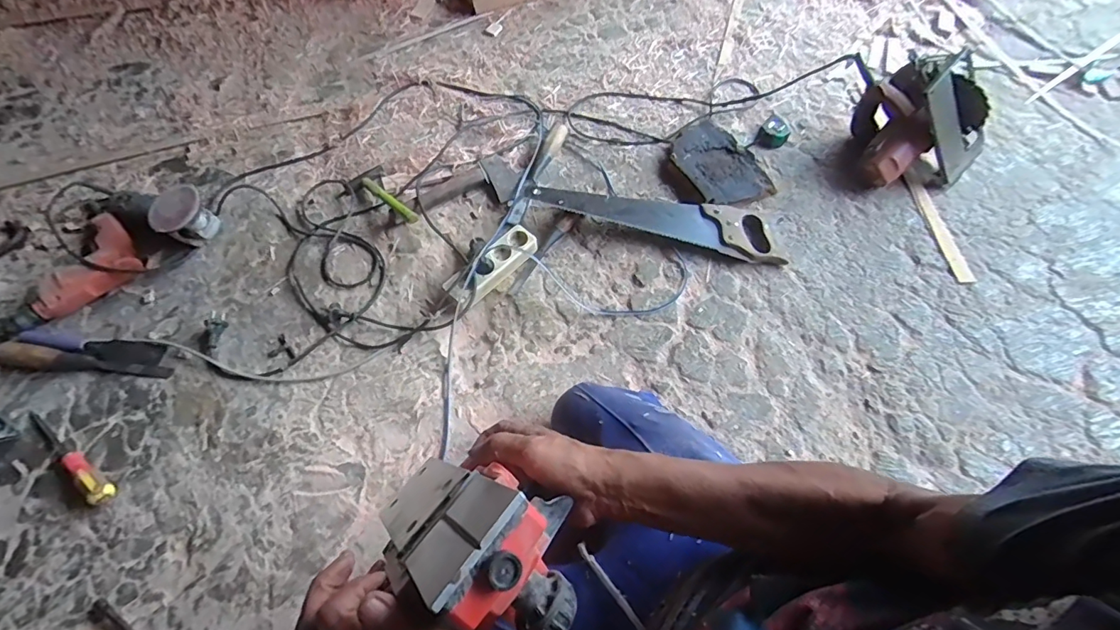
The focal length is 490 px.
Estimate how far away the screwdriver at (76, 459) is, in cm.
75.8
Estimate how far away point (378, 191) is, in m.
0.98
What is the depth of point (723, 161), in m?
1.05
